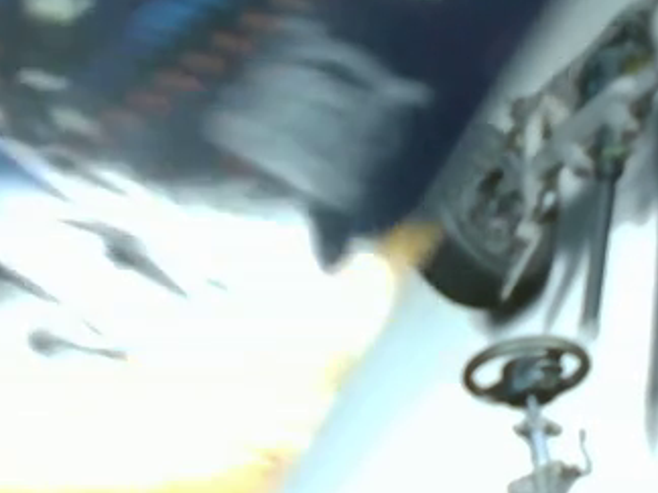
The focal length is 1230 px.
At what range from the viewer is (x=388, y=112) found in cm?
14.7

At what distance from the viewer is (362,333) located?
0.148 meters

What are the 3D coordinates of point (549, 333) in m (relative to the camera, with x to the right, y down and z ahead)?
(0.025, 0.010, 0.137)

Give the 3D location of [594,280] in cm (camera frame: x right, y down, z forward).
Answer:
(2.9, 0.4, 13.5)

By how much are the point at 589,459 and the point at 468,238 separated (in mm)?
29

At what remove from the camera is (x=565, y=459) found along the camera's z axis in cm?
13.5

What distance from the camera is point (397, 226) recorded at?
14.6 centimetres

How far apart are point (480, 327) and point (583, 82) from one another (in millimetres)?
30

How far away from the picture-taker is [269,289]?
0.153 m

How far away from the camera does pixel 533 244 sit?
0.139 m

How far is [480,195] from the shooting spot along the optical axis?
14.2cm

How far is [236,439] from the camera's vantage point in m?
0.155

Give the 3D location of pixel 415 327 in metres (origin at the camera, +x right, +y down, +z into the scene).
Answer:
(0.010, 0.010, 0.145)

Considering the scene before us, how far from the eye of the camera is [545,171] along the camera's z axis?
0.456ft

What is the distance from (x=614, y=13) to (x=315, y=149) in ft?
0.125

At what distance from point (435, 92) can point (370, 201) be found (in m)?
0.015

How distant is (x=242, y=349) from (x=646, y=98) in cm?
5.7

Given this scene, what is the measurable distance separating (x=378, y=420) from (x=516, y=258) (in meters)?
0.026
